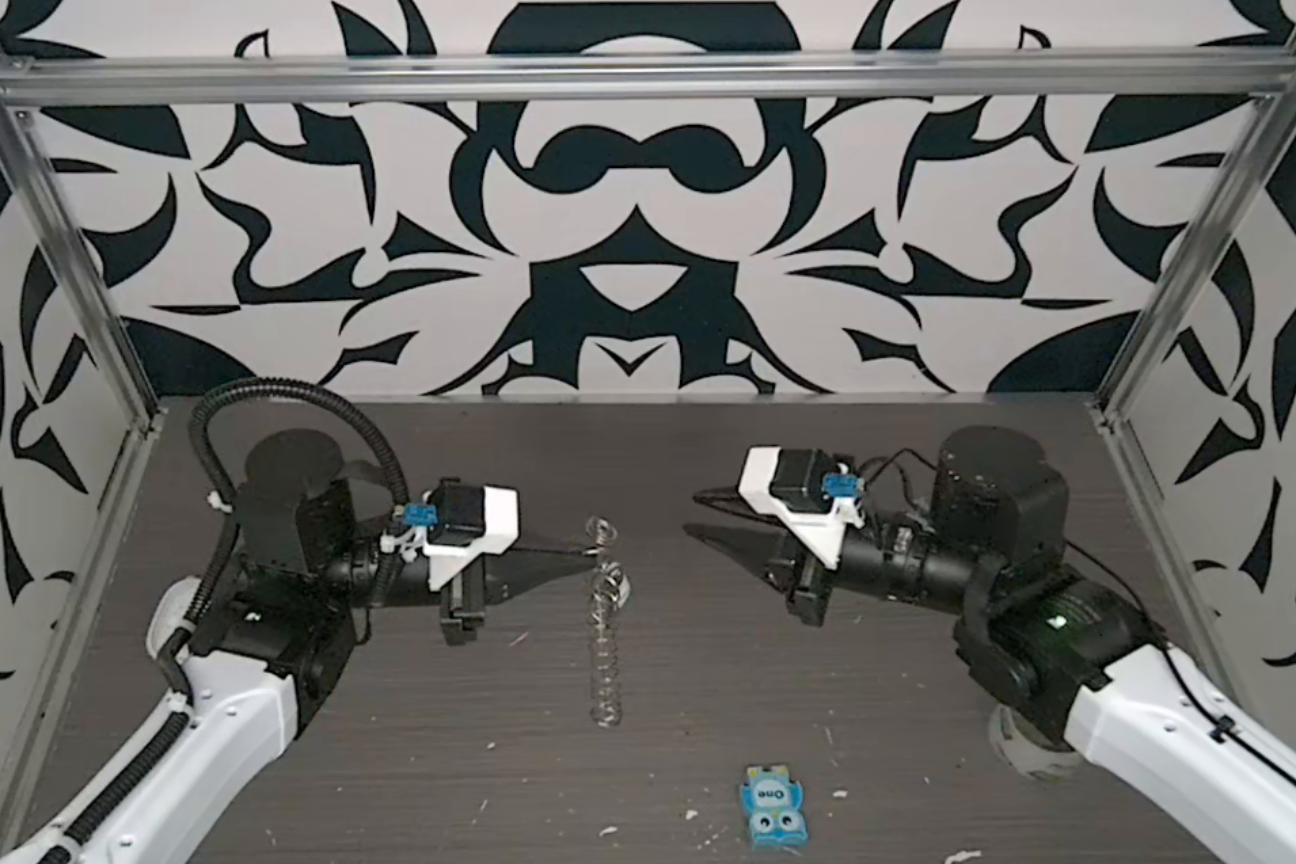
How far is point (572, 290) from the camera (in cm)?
115.1
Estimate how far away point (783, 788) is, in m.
0.910
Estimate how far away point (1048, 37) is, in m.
0.943
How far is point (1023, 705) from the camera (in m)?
0.566
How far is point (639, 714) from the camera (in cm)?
97.2
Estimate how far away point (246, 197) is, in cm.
105.5
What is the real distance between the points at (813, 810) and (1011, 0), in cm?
73.9
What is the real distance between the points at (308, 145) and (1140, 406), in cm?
99.8
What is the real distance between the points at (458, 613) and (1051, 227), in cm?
81.6
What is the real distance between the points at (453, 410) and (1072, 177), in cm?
71.8
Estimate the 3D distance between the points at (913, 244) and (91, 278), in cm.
89.3
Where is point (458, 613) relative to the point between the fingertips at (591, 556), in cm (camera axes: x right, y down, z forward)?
-8.3, 3.3, -5.1
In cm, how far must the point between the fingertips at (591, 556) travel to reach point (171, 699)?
27.4
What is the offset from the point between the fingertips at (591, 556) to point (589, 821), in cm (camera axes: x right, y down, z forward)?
0.0, 24.4, 21.9
